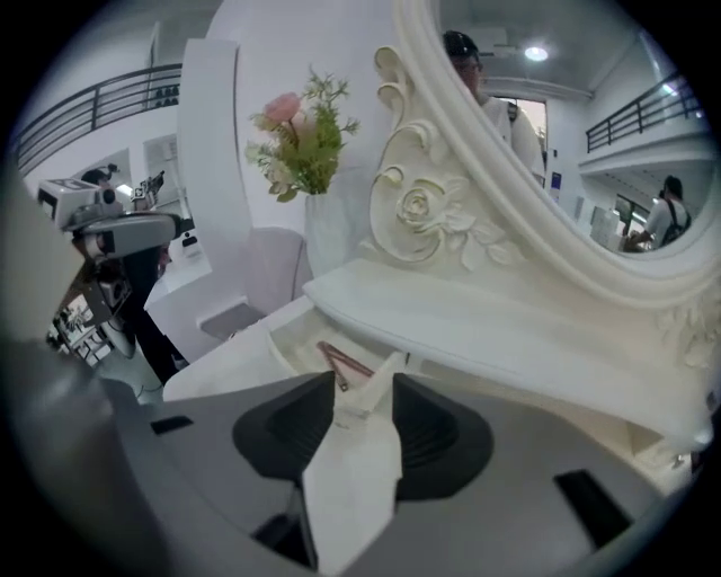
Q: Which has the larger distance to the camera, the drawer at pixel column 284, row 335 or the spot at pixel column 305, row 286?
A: spot at pixel column 305, row 286
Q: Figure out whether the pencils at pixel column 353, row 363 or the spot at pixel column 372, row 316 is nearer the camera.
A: spot at pixel column 372, row 316
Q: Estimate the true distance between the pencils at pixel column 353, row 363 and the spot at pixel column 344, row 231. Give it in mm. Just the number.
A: 220
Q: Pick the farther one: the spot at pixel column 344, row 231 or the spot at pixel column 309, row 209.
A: spot at pixel column 344, row 231
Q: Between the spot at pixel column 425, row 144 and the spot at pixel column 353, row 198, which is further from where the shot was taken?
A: spot at pixel column 353, row 198
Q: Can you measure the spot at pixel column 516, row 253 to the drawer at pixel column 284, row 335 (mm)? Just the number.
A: 299
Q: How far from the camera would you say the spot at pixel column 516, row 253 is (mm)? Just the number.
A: 150
